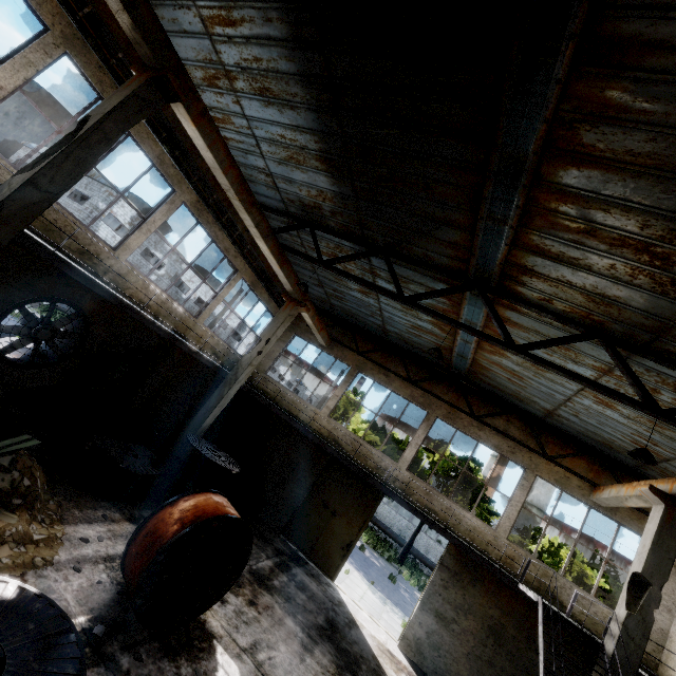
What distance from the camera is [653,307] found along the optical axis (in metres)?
6.42

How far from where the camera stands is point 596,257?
6.29m

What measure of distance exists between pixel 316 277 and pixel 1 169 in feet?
32.8

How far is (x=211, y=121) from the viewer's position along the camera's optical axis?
7387mm

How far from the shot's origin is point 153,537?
225 inches

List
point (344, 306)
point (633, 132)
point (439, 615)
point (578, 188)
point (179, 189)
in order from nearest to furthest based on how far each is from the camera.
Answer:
point (633, 132), point (578, 188), point (179, 189), point (439, 615), point (344, 306)

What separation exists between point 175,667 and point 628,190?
33.3ft

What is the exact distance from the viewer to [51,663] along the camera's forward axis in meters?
3.37

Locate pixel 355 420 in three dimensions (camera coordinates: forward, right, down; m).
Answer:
(30.39, 1.57, 7.46)

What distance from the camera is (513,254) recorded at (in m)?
7.44

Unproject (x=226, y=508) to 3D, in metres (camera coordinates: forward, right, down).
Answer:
(6.46, -2.13, 3.26)

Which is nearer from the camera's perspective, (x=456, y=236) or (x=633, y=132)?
(x=633, y=132)

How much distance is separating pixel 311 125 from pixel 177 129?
467 cm

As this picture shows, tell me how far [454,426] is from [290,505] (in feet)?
25.0

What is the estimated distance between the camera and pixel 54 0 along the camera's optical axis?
6.84 meters

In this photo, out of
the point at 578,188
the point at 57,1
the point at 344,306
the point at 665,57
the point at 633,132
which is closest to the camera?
the point at 665,57

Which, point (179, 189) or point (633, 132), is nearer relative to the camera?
point (633, 132)

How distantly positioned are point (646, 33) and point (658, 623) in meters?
15.2

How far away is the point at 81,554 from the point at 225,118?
10590mm

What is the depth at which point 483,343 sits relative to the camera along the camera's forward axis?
11.5 m

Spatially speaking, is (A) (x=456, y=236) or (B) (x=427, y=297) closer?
(A) (x=456, y=236)

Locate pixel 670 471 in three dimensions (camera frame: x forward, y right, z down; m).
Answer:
(10.80, 10.61, 4.27)

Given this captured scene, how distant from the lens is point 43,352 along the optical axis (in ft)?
33.0
